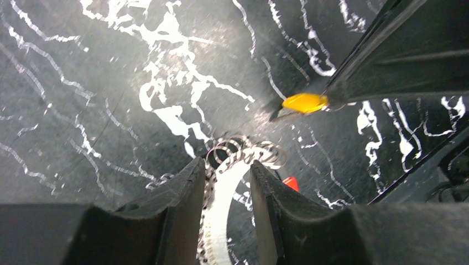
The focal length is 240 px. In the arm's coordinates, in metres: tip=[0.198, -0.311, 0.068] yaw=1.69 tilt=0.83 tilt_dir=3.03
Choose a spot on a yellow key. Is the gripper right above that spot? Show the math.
Yellow key: at (305, 103)
Going straight down, the gripper lands at: (212, 151)
Offset right in the image ≈ 0.063 m
Offset up in the image ≈ 0.039 m
Image right, in the arm's axes = (cos(yaw), sin(yaw)) = (cos(1.69), sin(1.69)) = (-0.119, 0.993)
Image up, in the arm's axes = (-sin(yaw), cos(yaw)) = (-0.993, -0.119)
Move = offset right · image right + offset up · image up = 0.063 · (-0.119, 0.993) + 0.039 · (-0.993, -0.119) = (-0.046, 0.058) m
New position = tip + move = (0.198, -0.311) + (-0.046, 0.058) = (0.152, -0.253) m
Length of the move = √((-0.046)² + 0.058²) = 0.074 m
Lined up (within 0.02 m)? 0.074 ≥ 0.02, so no
